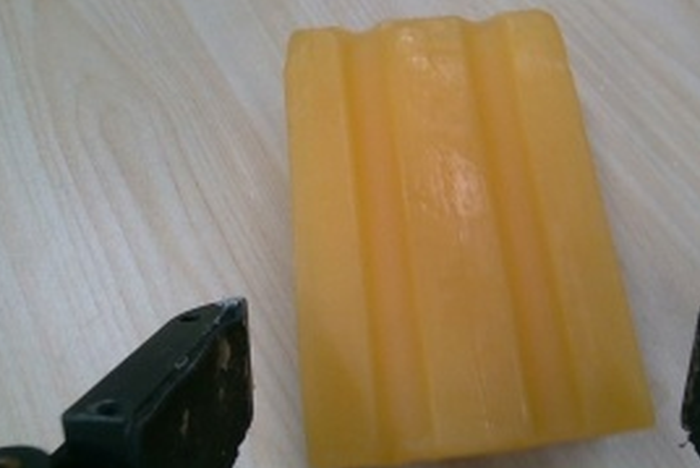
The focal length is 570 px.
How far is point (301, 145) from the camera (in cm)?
13.3
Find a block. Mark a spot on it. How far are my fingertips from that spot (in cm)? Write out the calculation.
Where the fingertips would meet: pixel (456, 331), depth: about 11.2 cm
Block: pixel (461, 236), depth: about 12.7 cm
Forward = object depth - fingertip depth = 12.7 - 11.2 = 1.5 cm
Right of the fingertips: about 0.2 cm
Down from the fingertips: about -2.0 cm
Total distance = sqrt(forward^2 + right^2 + down^2) = sqrt(1.5^2 + 0.2^2 + (-2.0)^2) = 2.5 cm
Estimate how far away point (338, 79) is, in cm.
13.7
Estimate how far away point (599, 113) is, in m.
0.17
